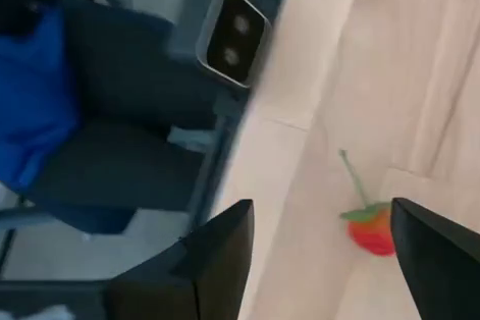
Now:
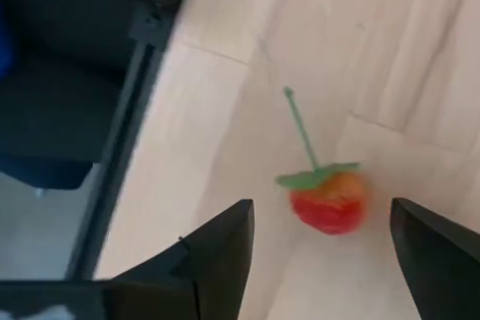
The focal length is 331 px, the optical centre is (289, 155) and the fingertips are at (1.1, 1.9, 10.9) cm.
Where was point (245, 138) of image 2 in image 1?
[309, 186]
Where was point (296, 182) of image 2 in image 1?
[352, 217]
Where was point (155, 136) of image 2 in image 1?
[234, 188]
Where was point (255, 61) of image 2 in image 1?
[313, 129]
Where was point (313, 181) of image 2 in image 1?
[365, 216]
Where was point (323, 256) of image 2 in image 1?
[375, 274]
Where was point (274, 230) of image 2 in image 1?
[336, 254]
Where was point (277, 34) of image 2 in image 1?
[329, 109]
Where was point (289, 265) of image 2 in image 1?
[349, 281]
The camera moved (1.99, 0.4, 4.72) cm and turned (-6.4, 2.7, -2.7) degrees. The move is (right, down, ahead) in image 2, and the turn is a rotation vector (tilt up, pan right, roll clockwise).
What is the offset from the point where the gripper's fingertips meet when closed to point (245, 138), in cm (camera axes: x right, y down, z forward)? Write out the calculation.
Match in image 1: (309, 186)
Lens distortion: small
Without the rotation = (309, 186) rotated by (6.4, -2.7, 2.7) degrees = (293, 149)
Disparity in x = 293 - 245 = 48 px
Pixels from centre = 293 - 289 = 4 px
Depth = (focal length × move right - pixels from centre × move ahead) / disparity = (331 × 1.99 - 4 × 4.72) / 48 = (658.69 - 18.88) / 48 = 639.81 / 48 = 13.3 cm
Right of the camera = (x - centre x) × depth / focal length = (245 - 289) × 13.3 / 331 = -1.8 cm
Down from the camera = (y - centre y) × depth / focal length = (138 - 155) × 13.3 / 331 = -0.7 cm
From the fingertips = (right, down, depth) - fingertips = (-1.8, -0.7, 13.3) - (1.1, 1.9, 10.9) = (-2.9, -2.6, 2.4) cm
Between the fingers? no
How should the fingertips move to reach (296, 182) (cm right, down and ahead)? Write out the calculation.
Match in image 1: (352, 217)
Lens distortion: small
Without the rotation = (352, 217) rotated by (6.4, -2.7, 2.7) degrees = (333, 182)
Disparity in x = 333 - 296 = 37 px
Pixels from centre = 333 - 289 = 44 px
Depth = (focal length × move right - pixels from centre × move ahead) / disparity = (331 × 1.99 - 44 × 4.72) / 37 = (658.69 - 207.68) / 37 = 451.01 / 37 = 12.2 cm
Right of the camera = (x - centre x) × depth / focal length = (296 - 289) × 12.2 / 331 = 0.3 cm
Down from the camera = (y - centre y) × depth / focal length = (182 - 155) × 12.2 / 331 = 1.0 cm
From the fingertips = (right, down, depth) - fingertips = (0.3, 1.0, 12.2) - (1.1, 1.9, 10.9) = (-0.8, -0.9, 1.3) cm
Between the fingers? maybe
